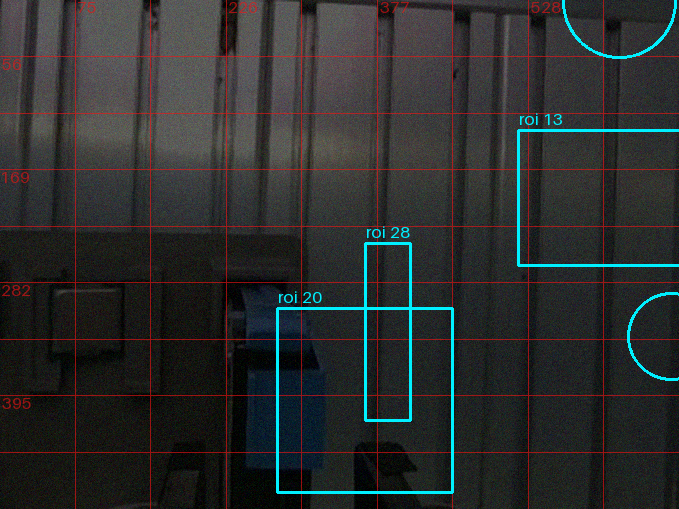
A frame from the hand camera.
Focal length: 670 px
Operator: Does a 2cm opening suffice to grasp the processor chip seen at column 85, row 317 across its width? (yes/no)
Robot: No
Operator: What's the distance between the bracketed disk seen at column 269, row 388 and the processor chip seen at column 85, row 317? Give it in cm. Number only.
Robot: 16.2
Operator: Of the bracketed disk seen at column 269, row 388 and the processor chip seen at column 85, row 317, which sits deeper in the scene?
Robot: processor chip
